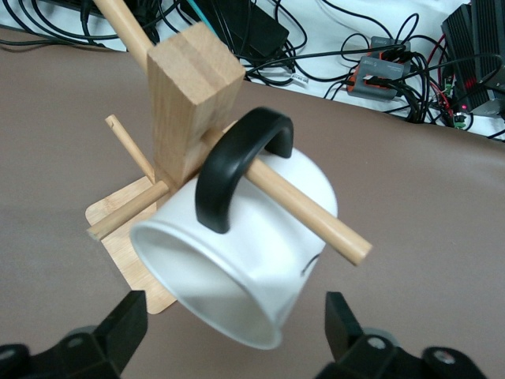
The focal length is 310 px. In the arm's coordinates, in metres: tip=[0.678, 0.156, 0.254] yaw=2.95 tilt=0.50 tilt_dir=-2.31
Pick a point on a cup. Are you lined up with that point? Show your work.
Cup: pixel (245, 260)
Spot straight below the gripper: (221, 306)
Gap right in the image ≈ -0.003 m
Gap up in the image ≈ 0.021 m
Image right, in the arm's axes = (cos(yaw), sin(yaw)) = (cos(2.95), sin(2.95)) = (-0.982, 0.190)
Image up, in the arm's axes = (-sin(yaw), cos(yaw)) = (-0.190, -0.982)
Move = gap right * image right + gap up * image up = -0.003 * (-0.982, 0.190) + 0.021 * (-0.190, -0.982) = (-0.001, -0.021) m
Goal = tip + move = (0.678, 0.156) + (-0.001, -0.021) = (0.677, 0.135) m
Distance to move = sqrt((-0.001)^2 + (-0.021)^2) = 0.021 m
Lined up (within 0.02 m)? 0.021 >= 0.02, so no
